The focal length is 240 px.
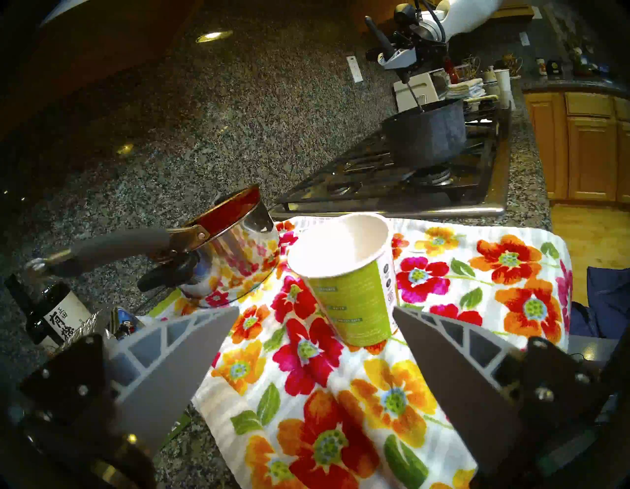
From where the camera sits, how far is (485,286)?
204 millimetres

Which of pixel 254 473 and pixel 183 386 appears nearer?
pixel 183 386

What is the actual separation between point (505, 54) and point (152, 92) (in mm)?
2288

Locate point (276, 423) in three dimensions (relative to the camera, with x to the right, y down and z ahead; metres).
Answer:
(-0.030, 0.141, 0.176)

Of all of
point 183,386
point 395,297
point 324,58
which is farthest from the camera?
point 324,58

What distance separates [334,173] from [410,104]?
33.27 inches

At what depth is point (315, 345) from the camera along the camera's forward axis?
0.735 ft

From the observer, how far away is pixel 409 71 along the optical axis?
0.370 metres

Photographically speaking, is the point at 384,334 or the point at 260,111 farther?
the point at 260,111

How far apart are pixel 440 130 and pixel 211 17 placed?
0.647 metres

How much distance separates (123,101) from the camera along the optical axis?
410mm

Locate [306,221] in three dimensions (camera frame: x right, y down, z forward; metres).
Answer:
(-0.016, -0.047, 0.469)

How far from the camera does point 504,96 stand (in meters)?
0.901

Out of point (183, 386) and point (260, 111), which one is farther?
point (260, 111)

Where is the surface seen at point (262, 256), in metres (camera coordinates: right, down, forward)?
(-0.078, 0.017, 0.360)

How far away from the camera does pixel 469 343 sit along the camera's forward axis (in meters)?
0.068

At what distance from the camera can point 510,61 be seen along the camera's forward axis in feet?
4.327

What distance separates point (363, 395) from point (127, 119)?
61.9 centimetres

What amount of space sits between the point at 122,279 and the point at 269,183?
0.439 meters

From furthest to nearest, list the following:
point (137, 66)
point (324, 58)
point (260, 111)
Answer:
point (324, 58) → point (260, 111) → point (137, 66)

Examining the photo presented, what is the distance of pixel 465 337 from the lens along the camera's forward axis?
7.0 centimetres

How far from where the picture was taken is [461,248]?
25.8cm

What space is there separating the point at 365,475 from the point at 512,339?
0.140 m
